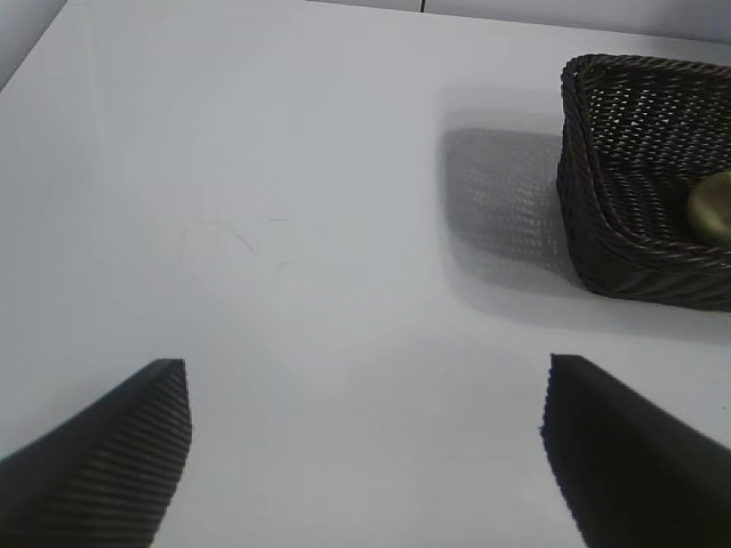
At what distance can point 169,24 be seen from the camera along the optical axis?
61.1 cm

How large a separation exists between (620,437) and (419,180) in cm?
41.9

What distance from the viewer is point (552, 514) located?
0.341 meters

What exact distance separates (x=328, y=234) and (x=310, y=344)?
9.8cm

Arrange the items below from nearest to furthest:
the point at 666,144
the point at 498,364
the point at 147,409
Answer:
the point at 147,409 → the point at 498,364 → the point at 666,144

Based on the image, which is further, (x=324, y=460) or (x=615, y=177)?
(x=615, y=177)

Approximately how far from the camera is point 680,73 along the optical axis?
457mm

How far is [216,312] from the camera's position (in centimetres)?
40.3

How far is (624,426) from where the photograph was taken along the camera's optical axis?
0.095m

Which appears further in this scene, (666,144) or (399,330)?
(666,144)

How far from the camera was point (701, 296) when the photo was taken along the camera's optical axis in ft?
1.364

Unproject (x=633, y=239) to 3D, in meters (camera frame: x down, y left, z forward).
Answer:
(-0.012, -0.159, 0.362)

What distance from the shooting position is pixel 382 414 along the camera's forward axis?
0.369 m

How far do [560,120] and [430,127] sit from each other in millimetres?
131

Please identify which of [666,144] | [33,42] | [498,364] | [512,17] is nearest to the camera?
[498,364]

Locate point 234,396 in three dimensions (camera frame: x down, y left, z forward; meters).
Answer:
(0.085, 0.085, 0.367)

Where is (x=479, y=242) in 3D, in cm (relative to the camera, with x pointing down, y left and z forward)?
(-1.3, -8.4, 46.6)

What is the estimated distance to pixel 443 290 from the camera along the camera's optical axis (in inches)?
17.07

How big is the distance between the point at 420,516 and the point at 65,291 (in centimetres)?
27.3

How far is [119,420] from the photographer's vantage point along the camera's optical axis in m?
0.090

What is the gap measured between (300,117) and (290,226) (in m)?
0.134

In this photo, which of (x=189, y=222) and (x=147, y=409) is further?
(x=189, y=222)

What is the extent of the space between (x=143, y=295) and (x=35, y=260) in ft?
0.268
